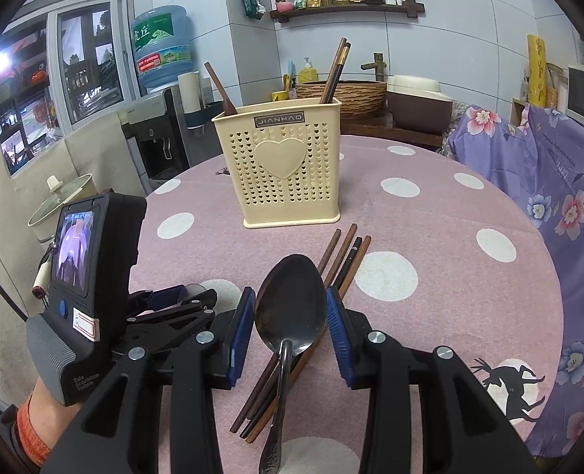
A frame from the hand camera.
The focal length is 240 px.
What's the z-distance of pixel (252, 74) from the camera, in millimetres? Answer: The camera is 875 millimetres from pixel (252, 74).
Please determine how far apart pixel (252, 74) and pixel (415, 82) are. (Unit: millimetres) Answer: It's about 714 millimetres.
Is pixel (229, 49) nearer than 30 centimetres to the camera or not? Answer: No
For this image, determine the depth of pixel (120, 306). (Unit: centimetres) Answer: That's 9.4 centimetres.
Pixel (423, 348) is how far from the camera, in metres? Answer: Estimated at 0.160 metres.
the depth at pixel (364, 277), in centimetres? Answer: 23.1 centimetres, roughly.
